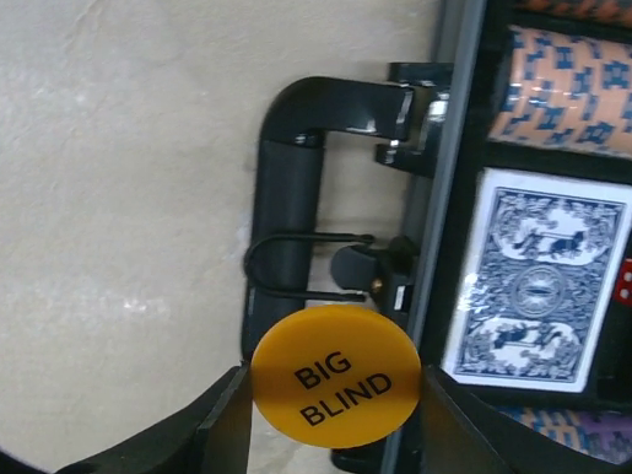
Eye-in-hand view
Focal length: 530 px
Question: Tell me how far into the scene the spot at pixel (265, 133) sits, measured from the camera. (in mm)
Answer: approximately 200 millimetres

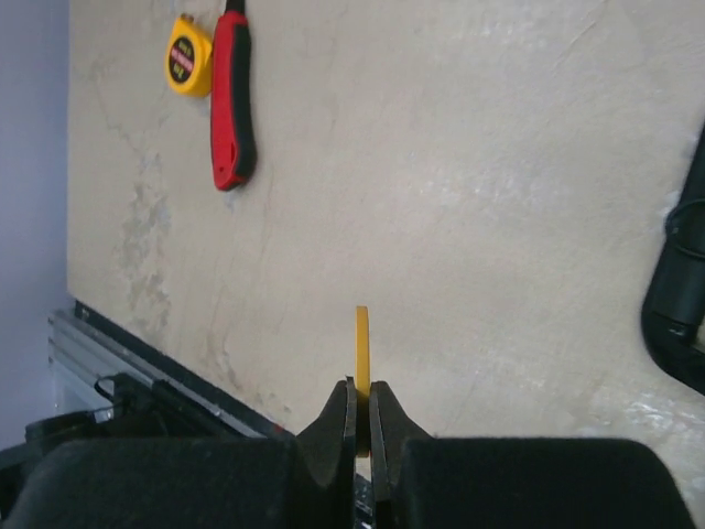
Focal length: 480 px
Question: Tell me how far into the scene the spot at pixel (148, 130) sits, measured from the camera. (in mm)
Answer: approximately 508 millimetres

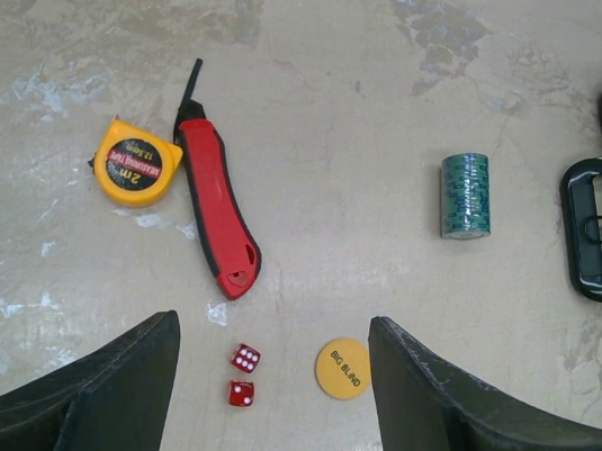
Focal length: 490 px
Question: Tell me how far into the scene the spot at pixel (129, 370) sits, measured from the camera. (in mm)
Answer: approximately 101 millimetres

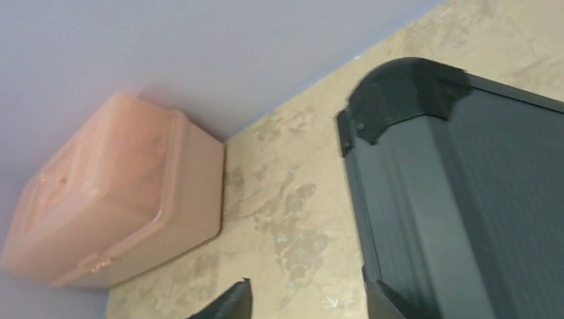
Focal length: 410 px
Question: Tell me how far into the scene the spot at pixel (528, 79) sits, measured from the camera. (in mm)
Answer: approximately 405 millimetres

